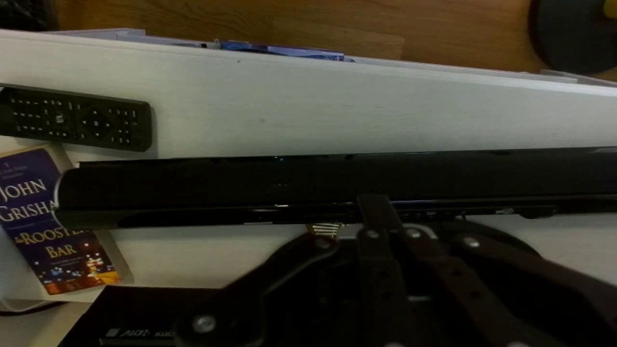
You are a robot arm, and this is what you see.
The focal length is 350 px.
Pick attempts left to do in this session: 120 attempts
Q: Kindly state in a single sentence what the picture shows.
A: The picture shows a black gripper over a white surface on which a long black device, a remote control and a paperback book are resting.
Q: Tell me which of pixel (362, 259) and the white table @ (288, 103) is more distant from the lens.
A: the white table @ (288, 103)
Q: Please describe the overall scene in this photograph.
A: A white surface holds a long, glossy black bar-shaped device, a dark remote control and a paperback book. Black gripper parts reach in from the bottom edge, near a dark box-like object at the lower left. A wooden floor is visible along the top of the view.
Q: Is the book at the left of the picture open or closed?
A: Closed
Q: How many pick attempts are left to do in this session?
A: 120 attempts
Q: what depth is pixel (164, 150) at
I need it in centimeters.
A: approximately 42.8 centimetres
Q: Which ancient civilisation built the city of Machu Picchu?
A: Machu Picchu was built by the Inca civilisation.
